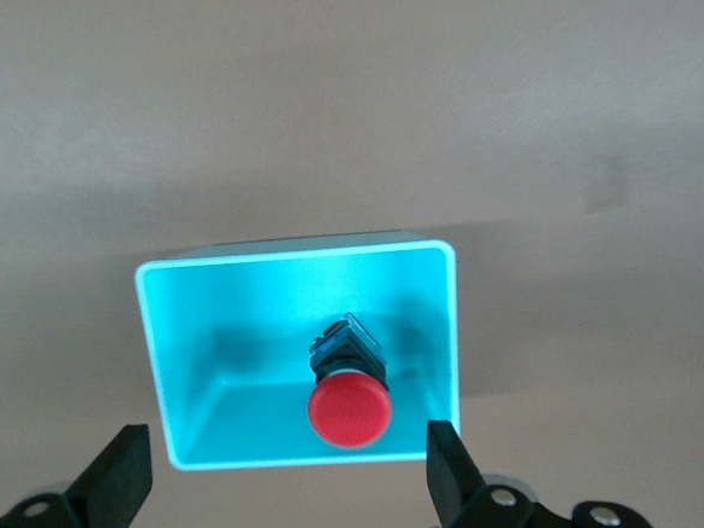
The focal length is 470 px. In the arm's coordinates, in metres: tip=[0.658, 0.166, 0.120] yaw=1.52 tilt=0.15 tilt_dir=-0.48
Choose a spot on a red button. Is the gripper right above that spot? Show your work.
Red button: at (350, 410)
Going straight down, the gripper lands at: (316, 312)
Gap right in the picture ≈ 0.021 m
Gap up in the picture ≈ -0.020 m
Picture right, in the arm's axes = (cos(yaw), sin(yaw)) = (cos(1.52), sin(1.52)) = (0.051, 0.999)
Picture up, in the arm's axes = (-sin(yaw), cos(yaw)) = (-0.999, 0.051)
Move = gap right × picture right + gap up × picture up = 0.021 × (0.051, 0.999) + (-0.020) × (-0.999, 0.051) = (0.021, 0.020) m
New position = tip + move = (0.658, 0.166) + (0.021, 0.020) = (0.679, 0.186) m
Length of the move = √(0.021² + 0.020²) = 0.029 m
Lined up (within 0.02 m)? 0.029 ≥ 0.02, so no
